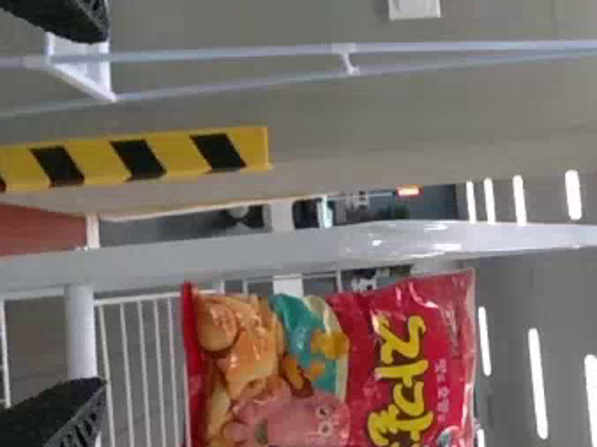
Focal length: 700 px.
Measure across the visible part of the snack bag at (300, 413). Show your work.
Physical size ~ 20.2 cm
Edges: (194, 418), (471, 406)
Apparent size = sqrt((471 - 194)**2 + (418 - 406)**2) = 277 px
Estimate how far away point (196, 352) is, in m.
0.445
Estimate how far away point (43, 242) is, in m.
2.110
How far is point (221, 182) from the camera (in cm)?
180.8
